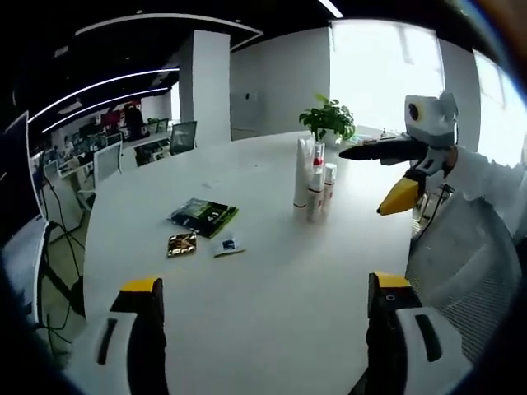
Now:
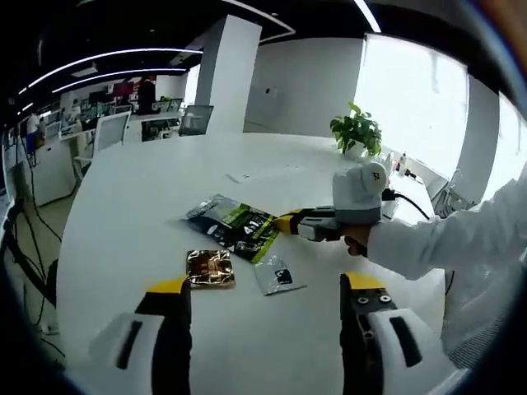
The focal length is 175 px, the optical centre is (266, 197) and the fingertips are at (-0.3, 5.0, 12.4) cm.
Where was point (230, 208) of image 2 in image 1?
[200, 206]
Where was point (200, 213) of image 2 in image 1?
[179, 213]
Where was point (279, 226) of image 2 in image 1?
[234, 212]
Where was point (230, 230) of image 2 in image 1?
[197, 220]
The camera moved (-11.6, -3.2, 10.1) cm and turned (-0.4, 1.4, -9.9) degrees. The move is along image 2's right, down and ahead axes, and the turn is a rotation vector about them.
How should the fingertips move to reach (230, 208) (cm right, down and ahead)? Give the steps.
In image 1: (200, 206)
Lens distortion: too large to triangulate
Estimated depth ≈ 33.0 cm
Right of the camera ≈ -7.1 cm
Down from the camera ≈ 2.1 cm
From the fingertips = (right, down, depth) - fingertips = (-7.1, 2.1, 33.0) - (-0.3, 5.0, 12.4) = (-6.8, -2.9, 20.6) cm
Between the fingers? no
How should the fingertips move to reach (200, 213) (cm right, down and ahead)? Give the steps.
In image 1: (179, 213)
Lens distortion: too large to triangulate
Estimated depth ≈ 30.0 cm
Right of the camera ≈ -12.1 cm
Down from the camera ≈ 2.9 cm
From the fingertips = (right, down, depth) - fingertips = (-12.1, 2.9, 30.0) - (-0.3, 5.0, 12.4) = (-11.8, -2.1, 17.6) cm
Between the fingers? no
